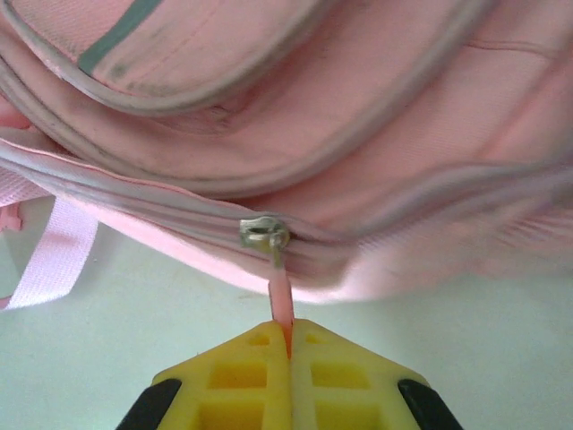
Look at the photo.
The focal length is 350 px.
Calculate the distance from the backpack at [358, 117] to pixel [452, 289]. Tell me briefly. Approximately 0.088 meters.
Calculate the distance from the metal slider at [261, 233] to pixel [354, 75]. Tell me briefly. Approximately 0.079 meters.
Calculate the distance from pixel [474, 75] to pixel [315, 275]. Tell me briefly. Approximately 0.106 meters.
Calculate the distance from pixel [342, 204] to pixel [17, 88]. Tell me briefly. Approximately 0.144 meters.
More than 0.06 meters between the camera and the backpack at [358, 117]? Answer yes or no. Yes
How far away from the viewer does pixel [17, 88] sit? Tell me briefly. Approximately 0.145 meters.
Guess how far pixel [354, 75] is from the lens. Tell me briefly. The depth is 0.145 meters.
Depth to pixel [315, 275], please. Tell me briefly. 0.145 meters or so.
